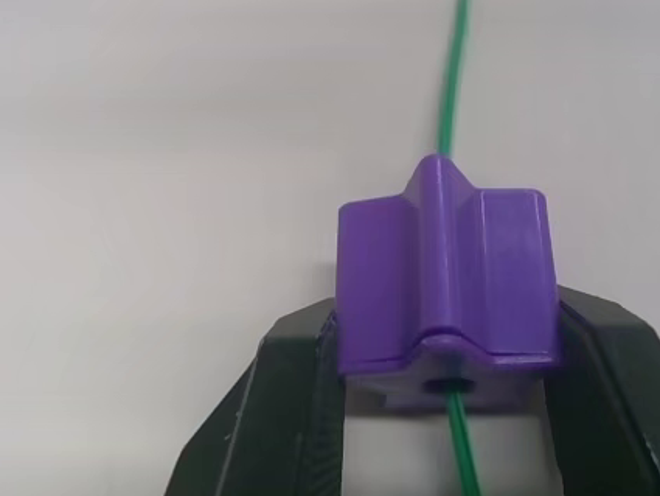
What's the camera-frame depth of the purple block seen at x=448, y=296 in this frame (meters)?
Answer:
0.078 meters.
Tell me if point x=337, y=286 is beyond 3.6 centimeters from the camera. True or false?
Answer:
True.
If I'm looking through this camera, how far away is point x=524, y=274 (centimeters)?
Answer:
8.2 centimeters.
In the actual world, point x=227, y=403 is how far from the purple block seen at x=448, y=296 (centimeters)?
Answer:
3.0 centimeters.
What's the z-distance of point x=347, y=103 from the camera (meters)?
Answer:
0.132 meters.
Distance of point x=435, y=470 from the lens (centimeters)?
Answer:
9.3 centimeters.
